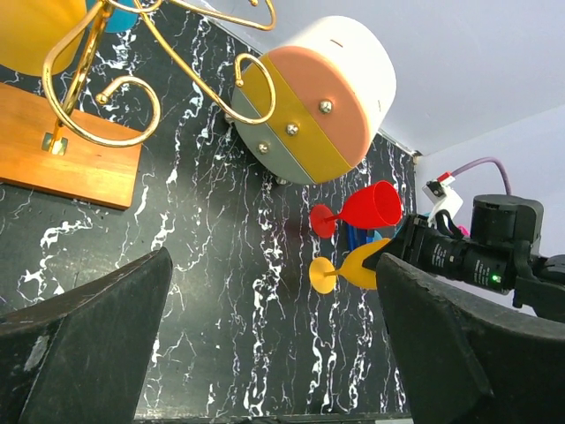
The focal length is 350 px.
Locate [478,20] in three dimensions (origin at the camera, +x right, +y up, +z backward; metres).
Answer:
(0.404, 0.385, -0.680)

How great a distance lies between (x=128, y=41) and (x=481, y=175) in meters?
0.914

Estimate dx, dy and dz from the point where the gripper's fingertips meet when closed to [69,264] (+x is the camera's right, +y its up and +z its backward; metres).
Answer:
(-0.260, -0.045, -0.286)

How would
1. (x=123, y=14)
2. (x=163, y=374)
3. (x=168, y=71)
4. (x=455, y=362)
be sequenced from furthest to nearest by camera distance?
(x=168, y=71), (x=163, y=374), (x=123, y=14), (x=455, y=362)

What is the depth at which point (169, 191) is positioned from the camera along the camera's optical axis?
1.787 feet

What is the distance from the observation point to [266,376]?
1.867ft

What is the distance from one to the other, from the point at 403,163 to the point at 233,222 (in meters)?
0.641

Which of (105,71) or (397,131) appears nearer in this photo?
(105,71)

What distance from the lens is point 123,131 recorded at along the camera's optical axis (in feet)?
1.637

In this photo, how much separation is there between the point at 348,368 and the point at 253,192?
398mm

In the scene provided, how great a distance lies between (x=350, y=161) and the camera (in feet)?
1.816

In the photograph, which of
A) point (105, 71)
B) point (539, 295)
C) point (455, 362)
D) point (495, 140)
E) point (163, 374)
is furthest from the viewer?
point (495, 140)

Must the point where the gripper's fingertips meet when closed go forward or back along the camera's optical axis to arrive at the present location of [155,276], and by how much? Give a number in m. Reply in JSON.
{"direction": "back", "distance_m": 0.018}

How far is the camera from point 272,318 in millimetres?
605

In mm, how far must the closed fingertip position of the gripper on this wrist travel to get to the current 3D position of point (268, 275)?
483

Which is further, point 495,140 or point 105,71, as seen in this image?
point 495,140

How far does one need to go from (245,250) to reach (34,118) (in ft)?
1.172

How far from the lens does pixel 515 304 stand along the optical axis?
0.397 metres

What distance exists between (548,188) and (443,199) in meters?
0.520

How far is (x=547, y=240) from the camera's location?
2.534 feet

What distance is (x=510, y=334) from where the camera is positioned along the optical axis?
6.5cm

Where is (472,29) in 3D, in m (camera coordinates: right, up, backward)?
(0.401, 0.377, -0.697)

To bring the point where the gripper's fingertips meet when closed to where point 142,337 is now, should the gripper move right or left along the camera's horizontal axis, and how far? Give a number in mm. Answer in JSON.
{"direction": "left", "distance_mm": 44}

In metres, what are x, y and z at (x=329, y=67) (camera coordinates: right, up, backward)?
(0.073, 0.200, -0.471)

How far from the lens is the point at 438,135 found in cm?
101.7

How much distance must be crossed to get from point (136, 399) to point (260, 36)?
2.526ft

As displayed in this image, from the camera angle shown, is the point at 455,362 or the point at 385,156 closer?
the point at 455,362
